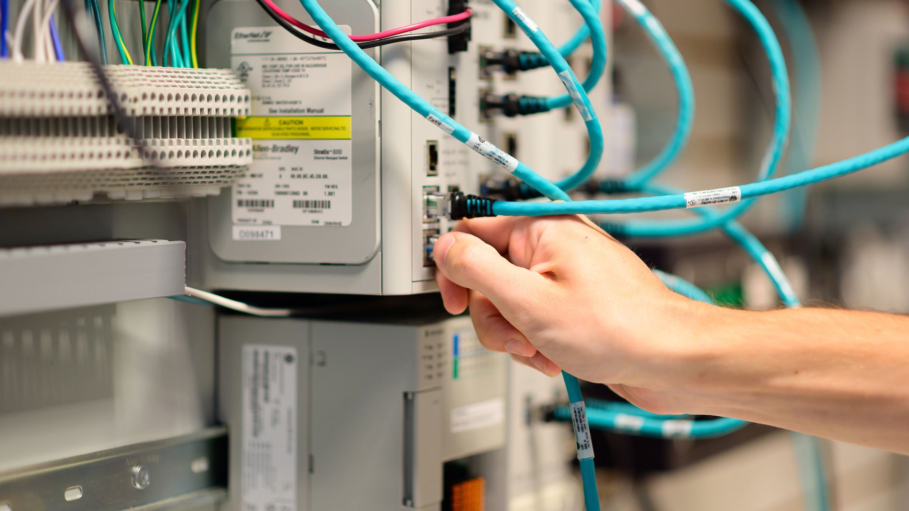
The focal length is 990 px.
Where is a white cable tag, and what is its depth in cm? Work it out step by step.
Position in the image: (582, 431)
Edge pixels: (576, 403), (586, 458)
Size in the image = sqrt((586 - 576)^2 + (458 - 403)^2) = 56 px
Physical size: about 2.3 cm
Distance = focal length * physical size / size in the image = 990 * 2.3 / 56 = 40.7 cm
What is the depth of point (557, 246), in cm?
38.8
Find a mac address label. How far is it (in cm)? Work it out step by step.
Position in the image: (293, 132)
Edge pixels: (284, 32), (302, 225)
Size in the image = sqrt((302 - 284)^2 + (225 - 32)^2) = 194 px
Physical size: about 8.2 cm
Distance = focal length * physical size / size in the image = 990 * 8.2 / 194 = 41.8 cm
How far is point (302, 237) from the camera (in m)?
0.417
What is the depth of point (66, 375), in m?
0.415
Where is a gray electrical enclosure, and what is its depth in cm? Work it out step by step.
Position in the image: (355, 409)
Edge pixels: (221, 417), (505, 401)
Size in the image = sqrt((505 - 221)^2 + (417 - 401)^2) = 284 px
Physical size: about 13.0 cm
Distance = focal length * physical size / size in the image = 990 * 13.0 / 284 = 45.3 cm
